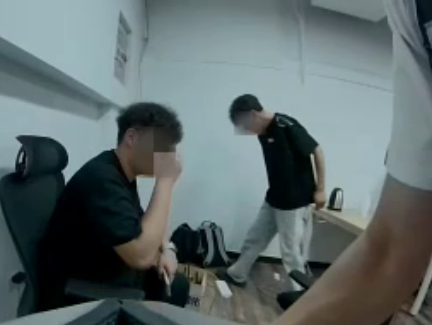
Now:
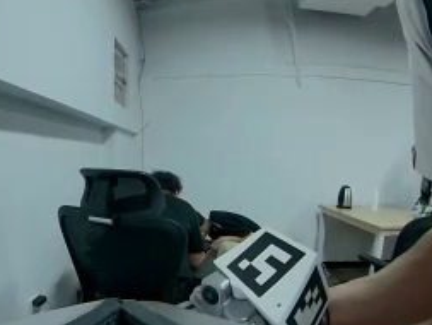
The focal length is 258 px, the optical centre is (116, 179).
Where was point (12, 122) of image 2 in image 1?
[4, 85]
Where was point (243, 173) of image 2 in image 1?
[237, 165]
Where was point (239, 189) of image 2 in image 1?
[228, 181]
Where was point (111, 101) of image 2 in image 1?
[111, 77]
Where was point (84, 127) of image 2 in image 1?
[80, 100]
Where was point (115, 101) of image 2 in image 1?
[114, 78]
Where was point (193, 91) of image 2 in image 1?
[195, 76]
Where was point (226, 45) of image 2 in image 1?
[233, 33]
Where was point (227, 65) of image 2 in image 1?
[232, 54]
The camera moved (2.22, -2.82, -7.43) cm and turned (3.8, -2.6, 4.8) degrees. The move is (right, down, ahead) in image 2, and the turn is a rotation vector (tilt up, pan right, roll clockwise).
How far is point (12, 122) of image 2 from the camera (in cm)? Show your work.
Match in image 1: (4, 85)
Lens distortion: too large to triangulate
Depth by eye: about 110.3 cm
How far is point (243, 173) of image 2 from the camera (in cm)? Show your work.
Match in image 1: (237, 165)
Lens distortion: too large to triangulate
Depth by eye: about 247.9 cm
